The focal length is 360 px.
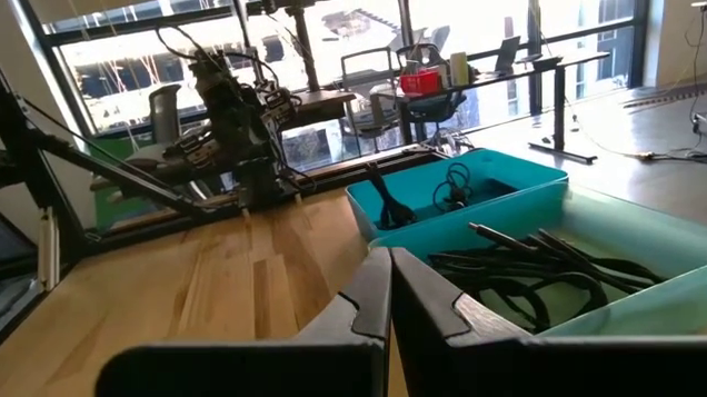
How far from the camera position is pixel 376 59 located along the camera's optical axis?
11.137 feet

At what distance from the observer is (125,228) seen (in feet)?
2.451

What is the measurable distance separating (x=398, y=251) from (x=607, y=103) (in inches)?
211.62

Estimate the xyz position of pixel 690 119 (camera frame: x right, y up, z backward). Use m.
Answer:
(3.166, 0.741, -3.298)

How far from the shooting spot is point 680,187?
7.296 feet

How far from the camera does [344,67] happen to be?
340.1 centimetres

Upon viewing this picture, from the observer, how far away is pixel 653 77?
452.2 cm

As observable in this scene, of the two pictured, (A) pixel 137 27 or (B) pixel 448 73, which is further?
(A) pixel 137 27

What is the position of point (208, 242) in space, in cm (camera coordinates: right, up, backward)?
(-25.4, -7.8, -63.3)

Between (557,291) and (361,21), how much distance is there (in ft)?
11.946

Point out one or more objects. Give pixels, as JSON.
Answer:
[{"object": "cables", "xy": [530, 276]}]

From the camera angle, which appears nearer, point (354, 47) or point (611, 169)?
point (611, 169)

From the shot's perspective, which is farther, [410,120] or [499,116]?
[499,116]

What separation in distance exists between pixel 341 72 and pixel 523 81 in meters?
2.202

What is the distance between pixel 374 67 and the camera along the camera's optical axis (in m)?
3.407

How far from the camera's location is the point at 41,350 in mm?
429

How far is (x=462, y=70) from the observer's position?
2452mm

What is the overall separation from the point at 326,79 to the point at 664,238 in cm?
347.3
